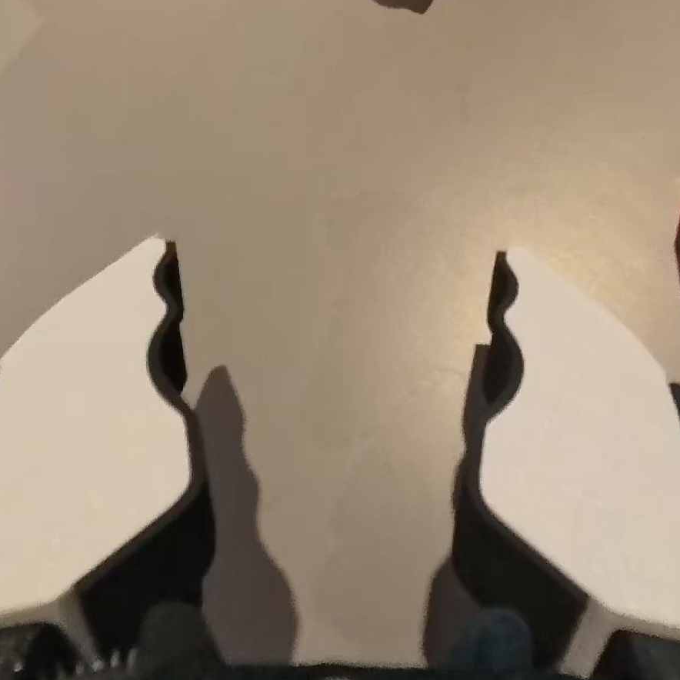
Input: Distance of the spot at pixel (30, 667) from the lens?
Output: 0.059 m.
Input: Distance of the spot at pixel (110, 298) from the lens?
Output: 0.104 m.
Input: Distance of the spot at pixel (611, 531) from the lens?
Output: 0.071 m.
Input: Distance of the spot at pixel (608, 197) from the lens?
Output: 0.181 m.
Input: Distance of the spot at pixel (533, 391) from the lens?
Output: 0.089 m.
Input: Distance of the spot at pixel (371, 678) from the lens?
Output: 0.055 m.
